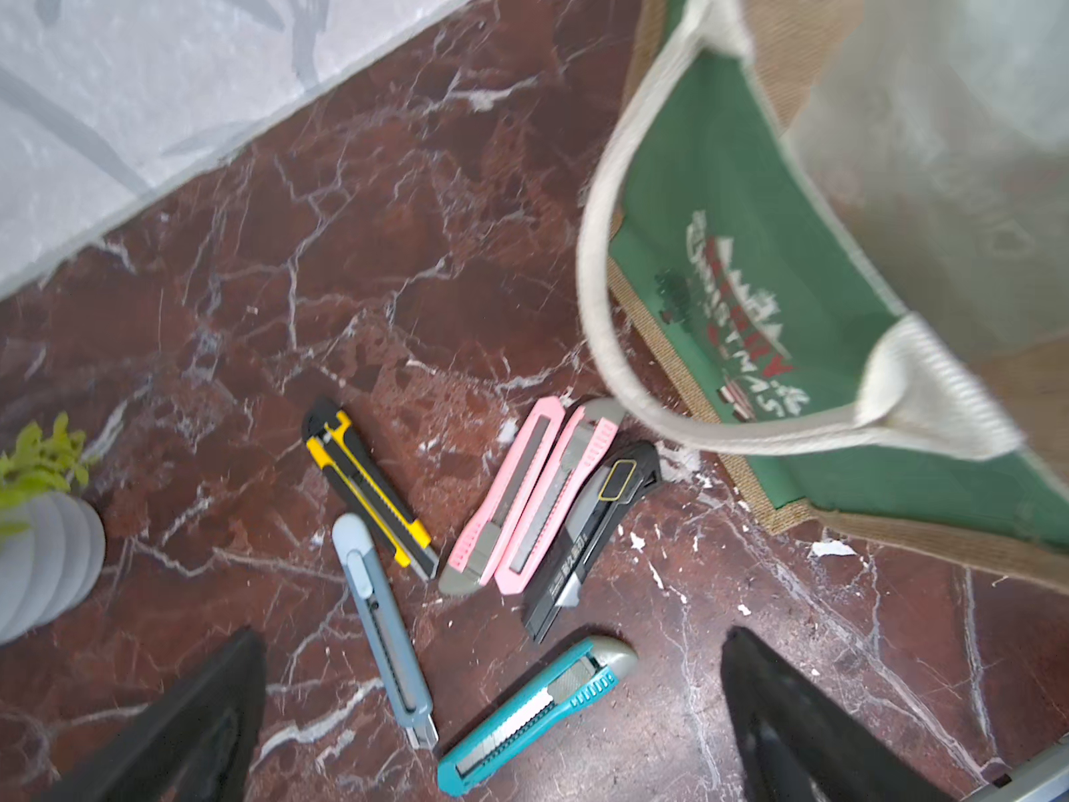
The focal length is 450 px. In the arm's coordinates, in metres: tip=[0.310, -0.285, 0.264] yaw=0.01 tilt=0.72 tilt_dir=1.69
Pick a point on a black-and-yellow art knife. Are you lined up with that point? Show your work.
Black-and-yellow art knife: at (333, 441)
Spot straight below the gripper: (530, 557)
Gap right in the image ≈ -0.153 m
Gap up in the image ≈ 0.083 m
Image right, in the arm's axes = (cos(yaw), sin(yaw)) = (cos(0.01), sin(0.01)) = (1.000, 0.010)
Image up, in the arm's axes = (-sin(yaw), cos(yaw)) = (-0.010, 1.000)
Move = gap right × image right + gap up × image up = -0.153 × (1.000, 0.010) + 0.083 × (-0.010, 1.000) = (-0.154, 0.081) m
Target = tip + move = (0.310, -0.285) + (-0.154, 0.081) = (0.156, -0.204) m
Distance to move = √((-0.154)² + 0.081²) = 0.174 m
Lined up (within 0.02 m)? 0.174 ≥ 0.02, so no
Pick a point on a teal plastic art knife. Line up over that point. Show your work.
Teal plastic art knife: at (596, 663)
Spot straight below the gripper: (530, 557)
Gap right in the image ≈ 0.044 m
Gap up in the image ≈ -0.065 m
Image right, in the arm's axes = (cos(yaw), sin(yaw)) = (cos(0.01), sin(0.01)) = (1.000, 0.010)
Image up, in the arm's axes = (-sin(yaw), cos(yaw)) = (-0.010, 1.000)
Move = gap right × image right + gap up × image up = 0.044 × (1.000, 0.010) + (-0.065) × (-0.010, 1.000) = (0.045, -0.065) m
Target = tip + move = (0.310, -0.285) + (0.045, -0.065) = (0.355, -0.350) m
Distance to move = √(0.045² + (-0.065)²) = 0.079 m
Lined up before moving (within 0.02 m)? 0.079 ≥ 0.02, so no
